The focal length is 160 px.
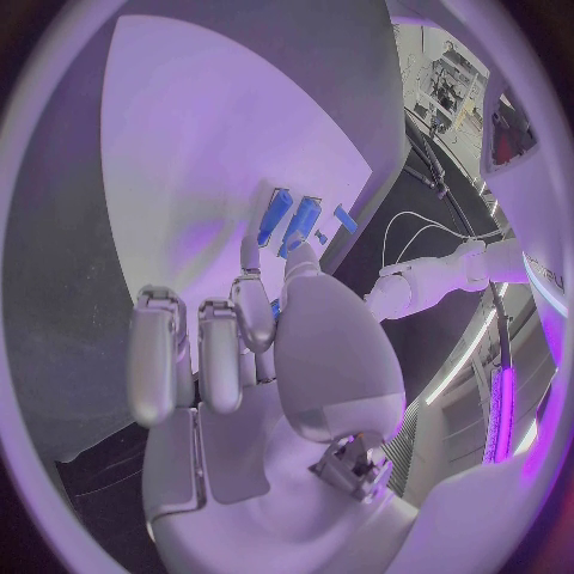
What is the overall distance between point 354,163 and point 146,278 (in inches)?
11.03

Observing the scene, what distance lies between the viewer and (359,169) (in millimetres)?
227

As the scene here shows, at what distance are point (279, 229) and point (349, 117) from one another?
135 millimetres

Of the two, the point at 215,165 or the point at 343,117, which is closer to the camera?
the point at 215,165

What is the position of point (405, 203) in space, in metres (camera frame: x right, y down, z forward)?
(0.542, -0.288, 0.541)

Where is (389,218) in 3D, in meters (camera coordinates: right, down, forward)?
(0.480, -0.244, 0.598)

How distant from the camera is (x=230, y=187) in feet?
0.35

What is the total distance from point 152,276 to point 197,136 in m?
0.09

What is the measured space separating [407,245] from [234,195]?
745 mm

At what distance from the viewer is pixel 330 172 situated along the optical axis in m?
0.18

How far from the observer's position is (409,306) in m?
0.32

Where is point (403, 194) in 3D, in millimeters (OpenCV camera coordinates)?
(534, -323, 539)

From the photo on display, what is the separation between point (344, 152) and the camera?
171 mm

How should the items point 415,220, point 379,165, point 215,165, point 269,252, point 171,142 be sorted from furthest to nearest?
point 415,220 > point 379,165 > point 269,252 > point 215,165 > point 171,142

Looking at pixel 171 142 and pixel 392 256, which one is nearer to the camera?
pixel 171 142

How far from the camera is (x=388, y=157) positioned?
292 millimetres

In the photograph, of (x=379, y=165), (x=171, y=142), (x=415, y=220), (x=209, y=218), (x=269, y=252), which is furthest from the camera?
(x=415, y=220)

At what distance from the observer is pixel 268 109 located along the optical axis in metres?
0.08

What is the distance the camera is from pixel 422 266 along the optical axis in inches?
12.25

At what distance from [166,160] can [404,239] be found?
2.623ft

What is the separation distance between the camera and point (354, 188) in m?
0.26

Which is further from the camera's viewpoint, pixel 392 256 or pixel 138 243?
pixel 392 256
